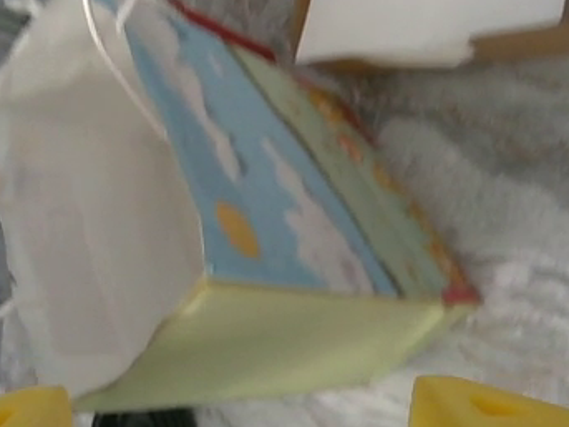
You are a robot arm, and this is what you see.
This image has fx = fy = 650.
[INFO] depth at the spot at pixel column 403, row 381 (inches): 19.0
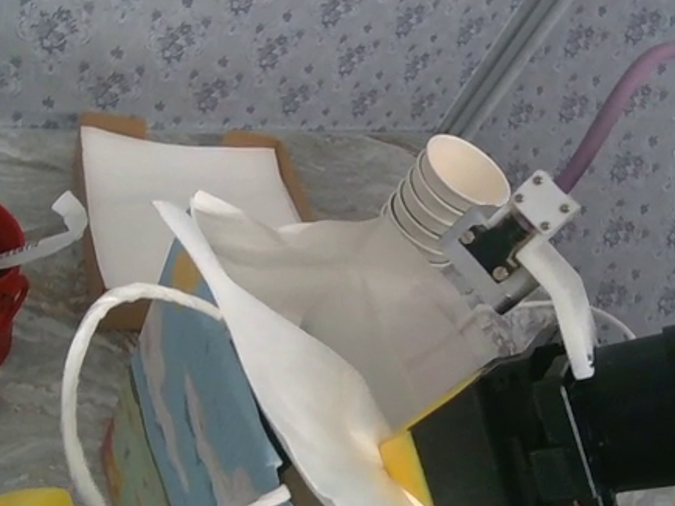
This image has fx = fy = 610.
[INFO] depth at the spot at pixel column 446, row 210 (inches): 20.8
